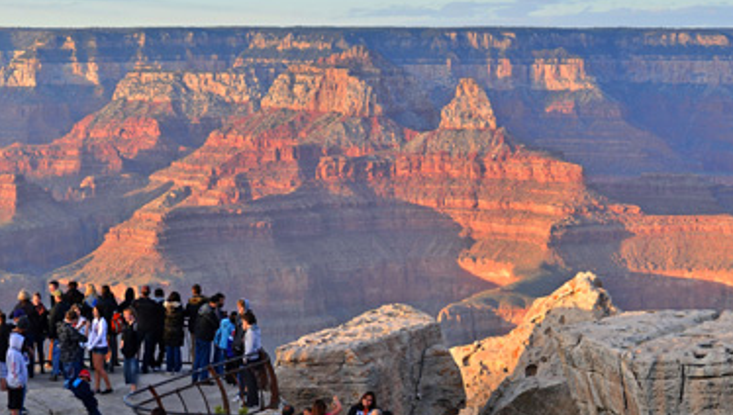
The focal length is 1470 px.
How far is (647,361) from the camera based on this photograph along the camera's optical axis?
18.8 metres

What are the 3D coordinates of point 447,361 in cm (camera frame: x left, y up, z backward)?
(-133, -252, -2398)

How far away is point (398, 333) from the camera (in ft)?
75.5

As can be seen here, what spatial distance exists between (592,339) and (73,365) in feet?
30.4

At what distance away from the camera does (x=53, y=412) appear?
2317 cm

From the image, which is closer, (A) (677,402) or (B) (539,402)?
(A) (677,402)

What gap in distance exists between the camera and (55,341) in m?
27.5

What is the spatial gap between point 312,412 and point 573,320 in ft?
36.2

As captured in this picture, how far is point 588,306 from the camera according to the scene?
2959 cm

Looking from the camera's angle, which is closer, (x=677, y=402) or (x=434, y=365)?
(x=677, y=402)

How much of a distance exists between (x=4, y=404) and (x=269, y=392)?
14.0ft

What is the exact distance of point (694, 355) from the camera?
18684 millimetres

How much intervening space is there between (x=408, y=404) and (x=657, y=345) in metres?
5.19

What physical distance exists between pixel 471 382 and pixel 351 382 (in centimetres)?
1056

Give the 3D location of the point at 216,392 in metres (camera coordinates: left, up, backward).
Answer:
(2.64, -3.26, -25.85)

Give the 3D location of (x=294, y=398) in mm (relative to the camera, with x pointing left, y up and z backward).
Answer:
(1069, -2861, -21948)

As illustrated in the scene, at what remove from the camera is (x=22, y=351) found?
72.3 ft

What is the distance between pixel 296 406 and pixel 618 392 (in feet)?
16.4

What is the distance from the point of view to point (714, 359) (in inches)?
733

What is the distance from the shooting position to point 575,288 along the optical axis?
1238 inches
